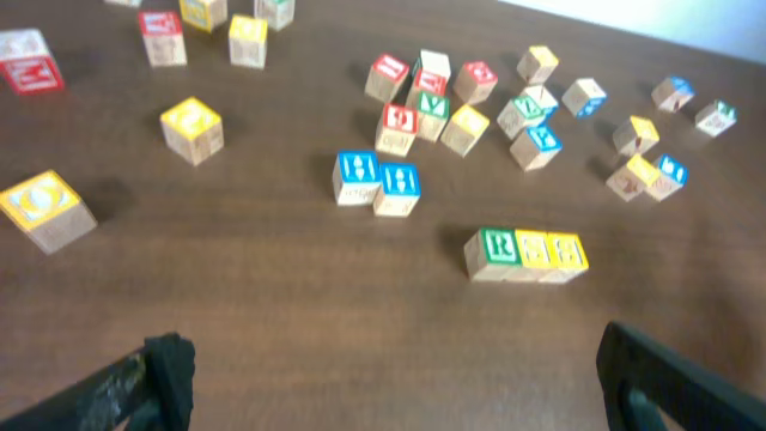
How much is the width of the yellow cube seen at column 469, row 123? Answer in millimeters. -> 32 mm
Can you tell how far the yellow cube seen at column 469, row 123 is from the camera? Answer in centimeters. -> 36.6 cm
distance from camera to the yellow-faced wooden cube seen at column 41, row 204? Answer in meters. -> 0.223 m
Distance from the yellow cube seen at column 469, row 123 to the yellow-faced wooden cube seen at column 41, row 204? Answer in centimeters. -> 32.4 cm
